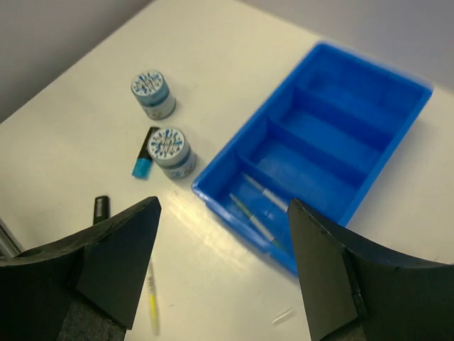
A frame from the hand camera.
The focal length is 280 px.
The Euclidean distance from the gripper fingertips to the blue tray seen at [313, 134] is 38.4 cm.
